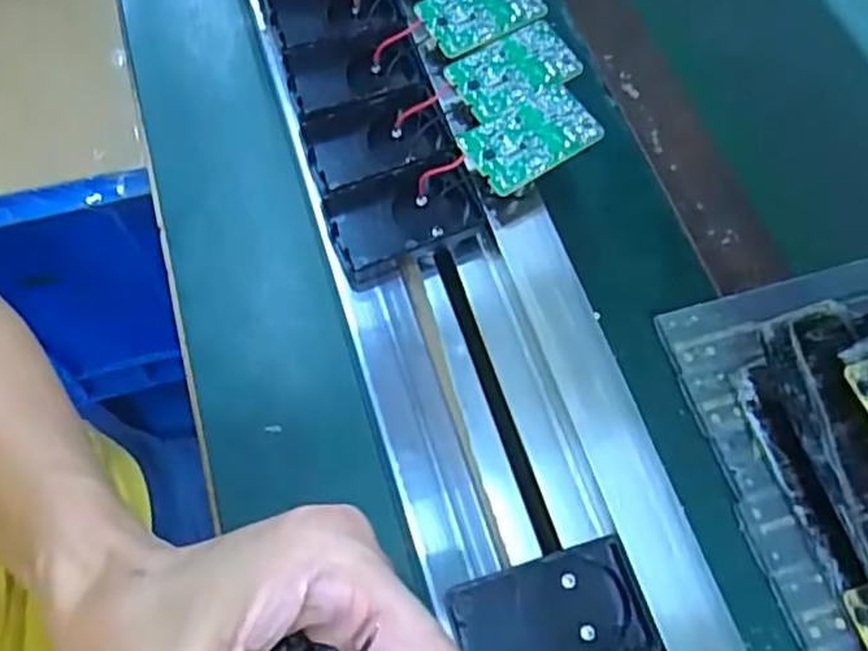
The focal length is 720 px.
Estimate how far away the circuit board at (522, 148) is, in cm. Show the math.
Opposite edges: (469, 169), (578, 100)
Physical size ≈ 6.2 cm
Size in the image = √((578 − 469)² + (169 − 100)²) = 129 px
Depth = focal length × physical size / size in the image = 720 × 6.2 / 129 = 34.6 cm
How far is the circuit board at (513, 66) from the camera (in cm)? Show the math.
Opposite edges: (458, 99), (567, 45)
Physical size ≈ 6.1 cm
Size in the image = √((567 − 458)² + (99 − 45)²) = 122 px
Depth = focal length × physical size / size in the image = 720 × 6.1 / 122 = 36.0 cm
